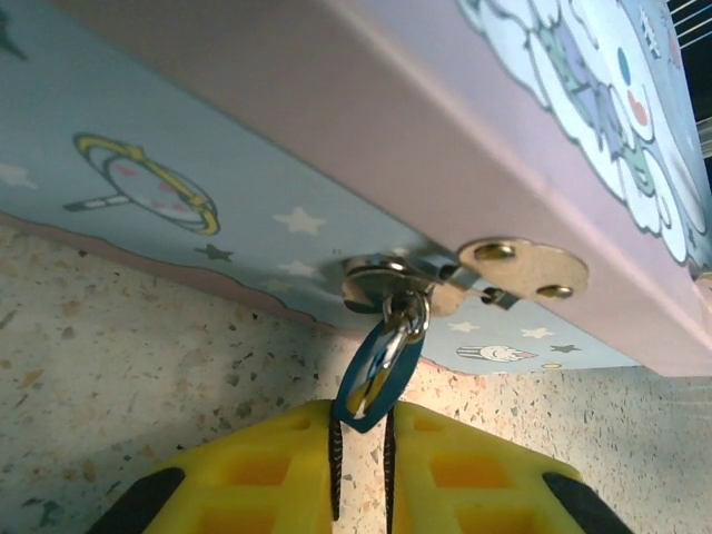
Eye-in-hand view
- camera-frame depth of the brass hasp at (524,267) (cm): 6.1
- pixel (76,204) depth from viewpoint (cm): 6.7
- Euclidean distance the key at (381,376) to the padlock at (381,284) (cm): 1.6
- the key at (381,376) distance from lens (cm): 7.5
